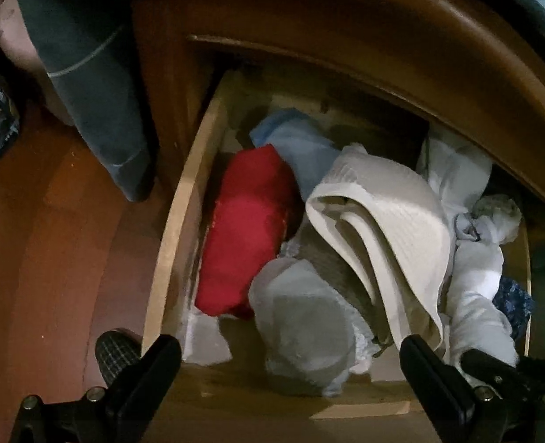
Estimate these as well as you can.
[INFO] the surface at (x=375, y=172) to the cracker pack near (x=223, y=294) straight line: not in view
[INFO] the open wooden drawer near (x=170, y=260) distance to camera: 15.1 centimeters
